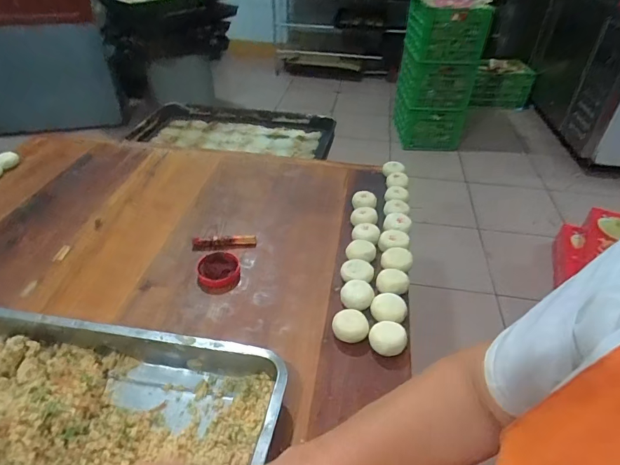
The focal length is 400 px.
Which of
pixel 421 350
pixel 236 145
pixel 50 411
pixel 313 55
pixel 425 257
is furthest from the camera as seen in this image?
pixel 313 55

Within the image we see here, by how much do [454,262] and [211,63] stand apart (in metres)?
1.663

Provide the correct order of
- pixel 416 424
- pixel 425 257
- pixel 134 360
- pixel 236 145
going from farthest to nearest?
pixel 425 257, pixel 236 145, pixel 134 360, pixel 416 424

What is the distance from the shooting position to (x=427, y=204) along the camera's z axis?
186.3 cm

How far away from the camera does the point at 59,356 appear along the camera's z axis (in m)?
0.501

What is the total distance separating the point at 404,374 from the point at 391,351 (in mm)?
33

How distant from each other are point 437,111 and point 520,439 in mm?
1981

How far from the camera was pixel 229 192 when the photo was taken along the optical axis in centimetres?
81.0

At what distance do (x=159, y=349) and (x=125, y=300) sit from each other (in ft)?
0.456

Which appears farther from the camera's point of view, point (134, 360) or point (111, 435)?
point (134, 360)

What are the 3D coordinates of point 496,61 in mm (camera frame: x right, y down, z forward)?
(1126, -1029, 2412)

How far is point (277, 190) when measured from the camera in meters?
0.852

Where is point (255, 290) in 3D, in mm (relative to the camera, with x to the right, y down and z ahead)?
(-85, 92, 626)

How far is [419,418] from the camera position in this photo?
35.5 centimetres

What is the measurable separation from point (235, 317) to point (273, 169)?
41.5 centimetres

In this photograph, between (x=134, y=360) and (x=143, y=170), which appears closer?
(x=134, y=360)

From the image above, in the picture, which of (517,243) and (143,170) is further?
(517,243)

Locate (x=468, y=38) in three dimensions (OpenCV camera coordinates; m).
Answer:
(0.723, -0.886, 1.823)

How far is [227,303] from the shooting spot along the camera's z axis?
0.595m

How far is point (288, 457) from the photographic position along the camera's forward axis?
31.4 centimetres

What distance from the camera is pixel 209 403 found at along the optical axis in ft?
1.582

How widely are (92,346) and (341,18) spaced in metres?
2.301

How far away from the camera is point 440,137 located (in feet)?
6.985
